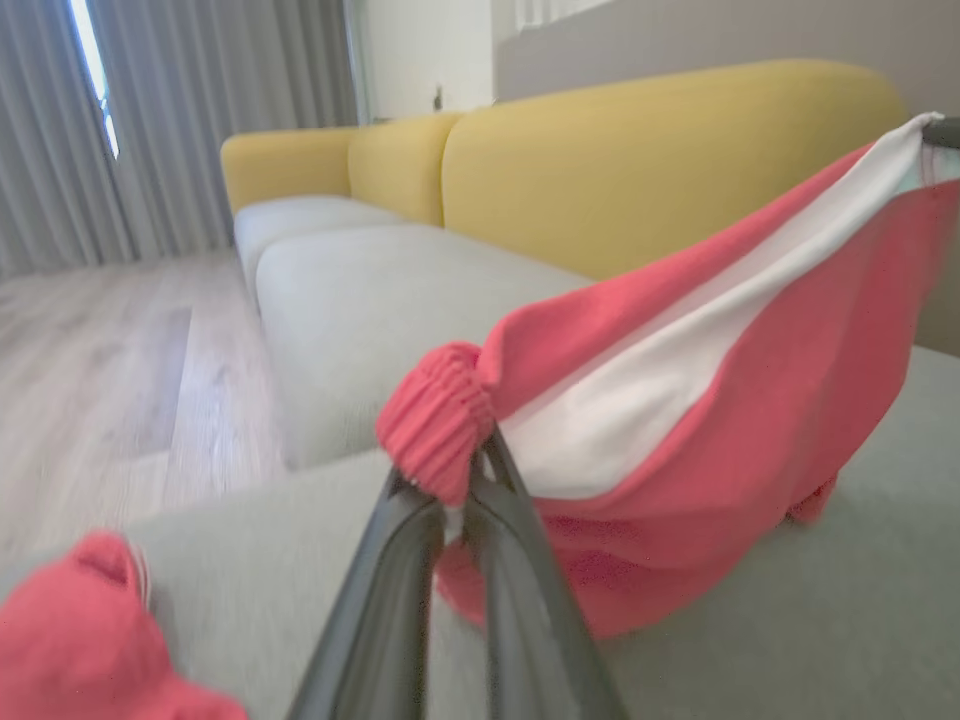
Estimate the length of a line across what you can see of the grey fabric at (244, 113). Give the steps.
True size ≈ 142.0 cm
Endpoints: (117, 129), (353, 101)
Size in pixels = √((353 − 117)² + (129 − 101)²) = 238 px
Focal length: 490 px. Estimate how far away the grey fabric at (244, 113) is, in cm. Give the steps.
Distance from the camera = focal length × true size / size in pixels = 490 × 142.0 / 238 = 292.4 cm
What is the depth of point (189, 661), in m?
0.224
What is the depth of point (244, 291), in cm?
221.1
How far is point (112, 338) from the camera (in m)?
1.766
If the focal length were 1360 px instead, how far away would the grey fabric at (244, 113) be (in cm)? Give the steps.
Distance from the camera = focal length × true size / size in pixels = 1360 × 142.0 / 238 = 811.4 cm
